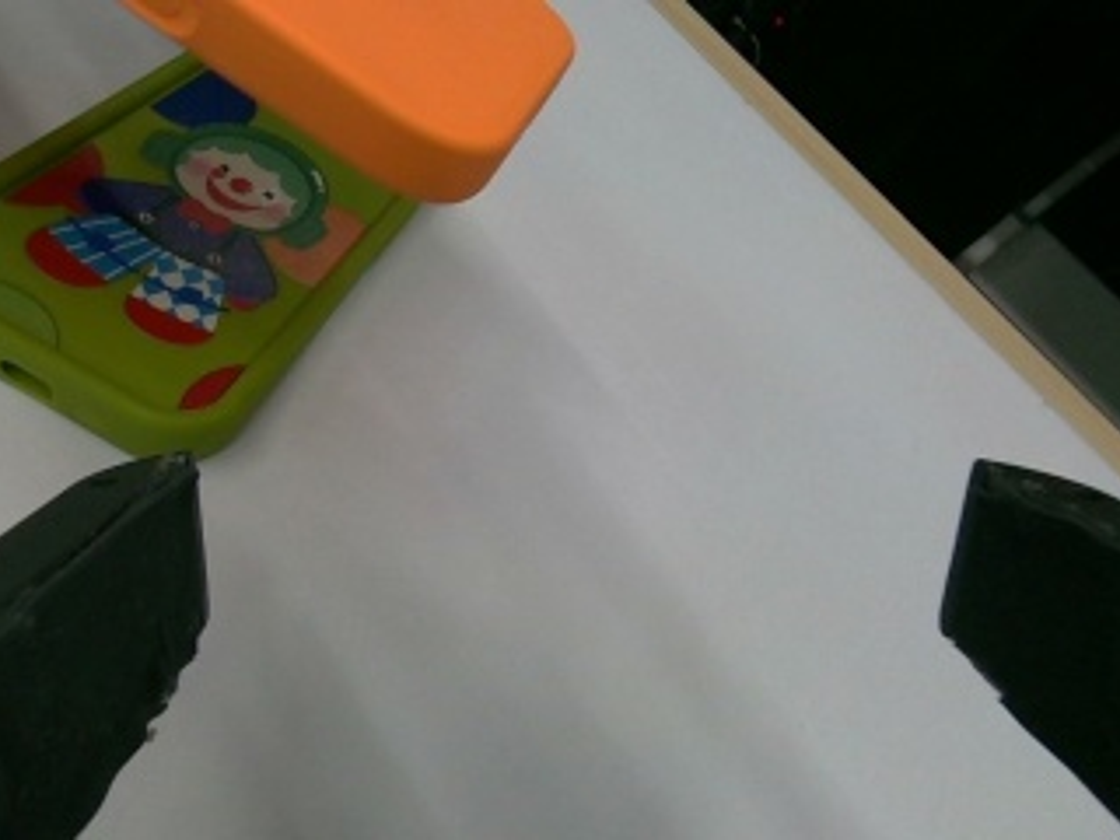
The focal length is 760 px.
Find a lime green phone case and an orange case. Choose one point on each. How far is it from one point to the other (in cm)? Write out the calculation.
Lime green phone case: pixel (134, 271), depth ≈ 16.7 cm
Orange case: pixel (411, 78), depth ≈ 10.3 cm
Gap across the image ≈ 7.0 cm
Depth gap = 16.7 - 10.3 = 6.4 cm
Total distance = √(gap across the image² + depth gap²) = √(7.0² + 6.4²) = 9.5 cm
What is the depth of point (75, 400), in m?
0.15
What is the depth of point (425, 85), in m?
0.10
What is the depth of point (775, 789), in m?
0.17
